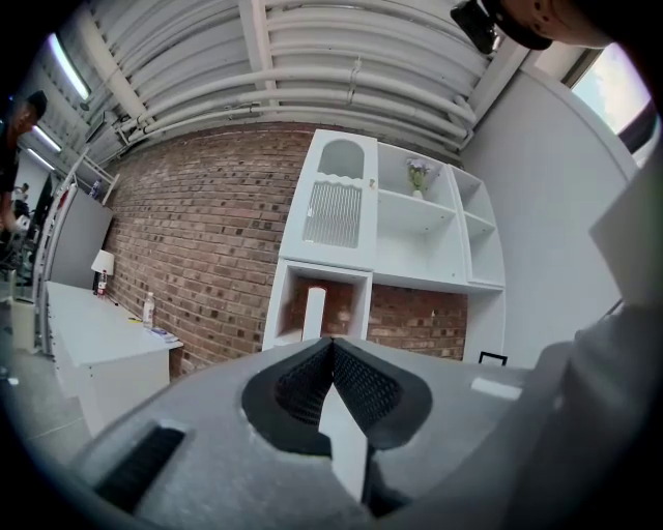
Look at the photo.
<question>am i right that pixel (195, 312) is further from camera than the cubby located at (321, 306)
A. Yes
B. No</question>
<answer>A</answer>
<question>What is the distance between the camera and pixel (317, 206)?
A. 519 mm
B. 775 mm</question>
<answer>A</answer>
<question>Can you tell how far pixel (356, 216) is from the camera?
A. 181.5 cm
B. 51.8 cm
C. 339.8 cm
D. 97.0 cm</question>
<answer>B</answer>
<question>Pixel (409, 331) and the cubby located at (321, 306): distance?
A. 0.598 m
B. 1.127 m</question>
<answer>A</answer>
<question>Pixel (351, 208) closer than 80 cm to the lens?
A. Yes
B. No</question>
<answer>A</answer>
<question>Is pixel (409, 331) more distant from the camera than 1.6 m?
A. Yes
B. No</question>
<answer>B</answer>
